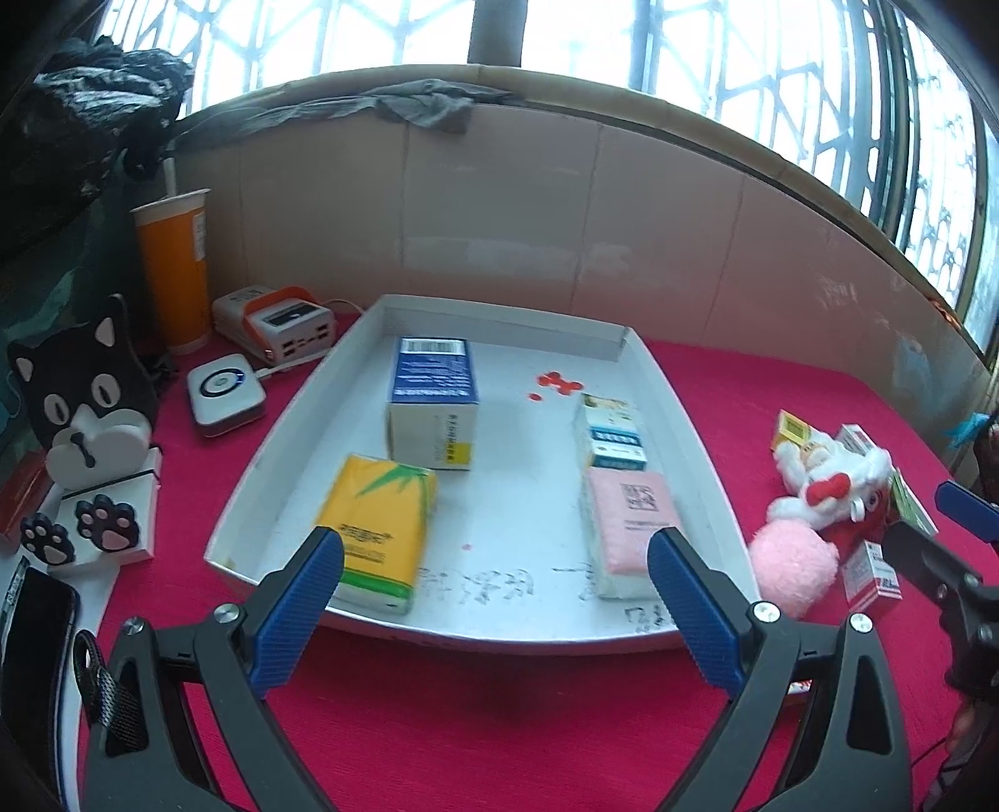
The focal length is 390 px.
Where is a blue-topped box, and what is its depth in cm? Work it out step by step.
Pixel: (433, 400)
Opposite edges: (389, 397), (477, 408)
Size in pixels = sqrt((477 - 389)^2 + (408 - 397)^2) = 89 px
Physical size: about 4.8 cm
Distance from the camera = focal length * physical size / size in pixels = 390 * 4.8 / 89 = 21.0 cm
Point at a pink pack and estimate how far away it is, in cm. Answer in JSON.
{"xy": [631, 522], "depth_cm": 18.0}
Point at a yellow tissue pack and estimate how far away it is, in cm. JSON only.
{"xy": [378, 525], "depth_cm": 16.4}
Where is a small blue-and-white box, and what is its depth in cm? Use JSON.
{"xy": [615, 441], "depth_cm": 23.6}
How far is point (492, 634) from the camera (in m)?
0.156
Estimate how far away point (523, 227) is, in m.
0.370
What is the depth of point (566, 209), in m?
0.360
